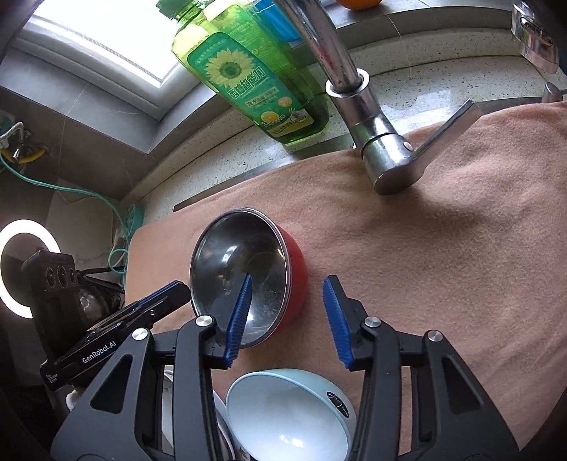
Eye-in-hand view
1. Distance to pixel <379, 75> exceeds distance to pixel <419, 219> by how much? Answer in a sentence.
From the camera, pixel <379, 75> is more distant than pixel <419, 219> by 9.0 centimetres.
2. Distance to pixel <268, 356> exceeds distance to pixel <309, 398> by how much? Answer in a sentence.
From the camera, pixel <268, 356> is more distant than pixel <309, 398> by 4.7 centimetres.
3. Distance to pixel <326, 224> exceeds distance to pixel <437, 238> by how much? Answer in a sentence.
From the camera, pixel <326, 224> is more distant than pixel <437, 238> by 5.7 centimetres.
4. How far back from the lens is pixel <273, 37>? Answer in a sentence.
The depth of pixel <273, 37> is 15.4 centimetres.
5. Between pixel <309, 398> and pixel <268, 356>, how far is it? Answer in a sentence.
The actual distance between pixel <268, 356> and pixel <309, 398> is close to 6.1 centimetres.
